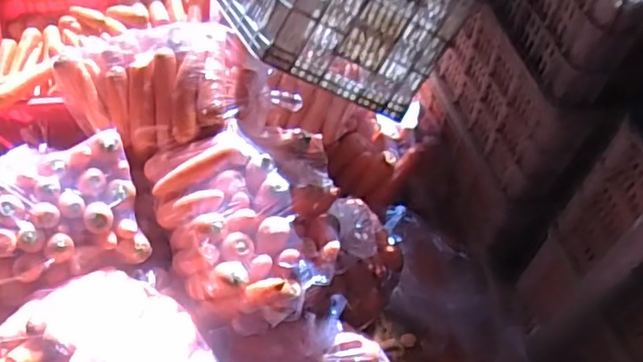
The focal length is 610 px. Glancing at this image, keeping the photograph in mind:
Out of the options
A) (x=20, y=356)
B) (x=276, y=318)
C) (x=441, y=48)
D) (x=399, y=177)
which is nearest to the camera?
(x=20, y=356)

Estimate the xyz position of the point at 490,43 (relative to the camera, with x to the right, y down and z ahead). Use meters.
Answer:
(0.311, -0.255, 1.215)

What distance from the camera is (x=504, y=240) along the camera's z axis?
1.359 metres

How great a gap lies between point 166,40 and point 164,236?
0.366m

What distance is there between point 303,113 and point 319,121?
0.039 metres

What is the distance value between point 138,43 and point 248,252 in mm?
480

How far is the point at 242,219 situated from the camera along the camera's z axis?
961mm

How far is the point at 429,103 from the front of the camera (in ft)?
5.025

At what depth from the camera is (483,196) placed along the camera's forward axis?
1387 millimetres

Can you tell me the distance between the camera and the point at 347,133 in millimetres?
1406

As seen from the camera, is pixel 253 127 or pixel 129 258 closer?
pixel 129 258

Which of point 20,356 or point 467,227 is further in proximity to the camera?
point 467,227

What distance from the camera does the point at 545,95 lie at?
107.0 cm

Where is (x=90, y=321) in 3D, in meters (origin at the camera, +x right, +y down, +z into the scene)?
(-0.347, 0.210, 0.862)

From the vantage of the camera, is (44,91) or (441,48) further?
(44,91)

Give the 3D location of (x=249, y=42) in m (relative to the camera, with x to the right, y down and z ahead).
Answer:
(-0.128, -0.242, 1.074)

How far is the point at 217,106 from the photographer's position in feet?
3.508

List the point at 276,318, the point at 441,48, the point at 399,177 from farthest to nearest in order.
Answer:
the point at 399,177 > the point at 441,48 > the point at 276,318

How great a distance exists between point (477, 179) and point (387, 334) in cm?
40.1

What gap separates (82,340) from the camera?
0.835m

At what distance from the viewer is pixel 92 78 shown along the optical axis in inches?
42.90

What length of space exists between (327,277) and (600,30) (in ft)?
1.697

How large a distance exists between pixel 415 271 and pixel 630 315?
409mm
